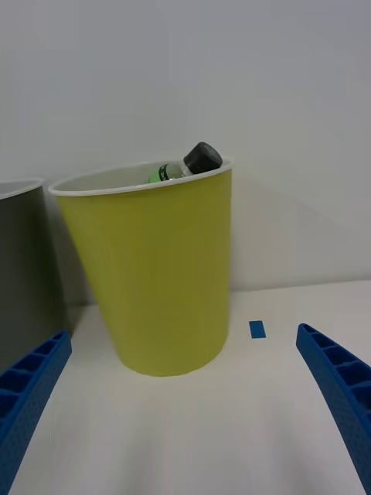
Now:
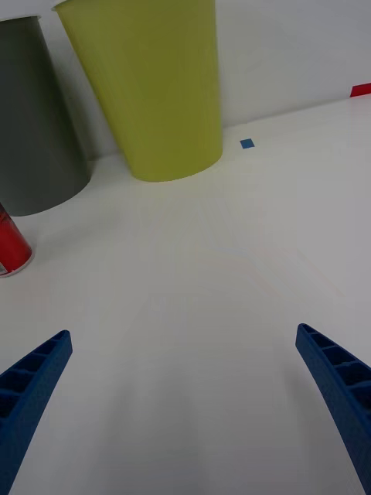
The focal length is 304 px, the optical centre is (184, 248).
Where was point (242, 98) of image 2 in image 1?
[255, 265]
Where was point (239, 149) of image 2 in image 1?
[247, 335]
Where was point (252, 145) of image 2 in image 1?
[262, 333]
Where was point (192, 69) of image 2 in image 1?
[197, 269]
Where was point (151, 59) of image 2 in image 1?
[149, 260]
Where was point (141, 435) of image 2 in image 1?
out of view
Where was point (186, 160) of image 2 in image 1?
[180, 357]
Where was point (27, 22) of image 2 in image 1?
[24, 195]
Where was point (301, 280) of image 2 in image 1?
out of view
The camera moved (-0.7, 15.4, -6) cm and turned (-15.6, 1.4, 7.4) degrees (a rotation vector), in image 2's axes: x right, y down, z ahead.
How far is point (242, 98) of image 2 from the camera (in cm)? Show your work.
In image 1: (255, 265)
Lens distortion: small
With the camera's turn undone = (255, 265) rotated by (15.6, -1.4, -7.4) degrees = (245, 172)
Parallax in y = 172 - 98 = 74 px
Pixels from centre = 172 - 248 = -76 px
Depth = (focal length · move down - pixels from centre · move ahead) / parallax = (304 · 15.4 - (-76) · (-6)) / 74 = (4681.6 - 456) / 74 = 4225.6 / 74 = 57.1 cm
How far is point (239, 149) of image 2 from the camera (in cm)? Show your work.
In image 1: (247, 335)
Lens distortion: small
With the camera's turn undone = (247, 335) rotated by (15.6, -1.4, -7.4) degrees = (242, 242)
Parallax in y = 242 - 149 = 93 px
Pixels from centre = 242 - 248 = -6 px
Depth = (focal length · move down - pixels from centre · move ahead) / parallax = (304 · 15.4 - (-6) · (-6)) / 93 = (4681.6 - 36) / 93 = 4645.6 / 93 = 50.0 cm
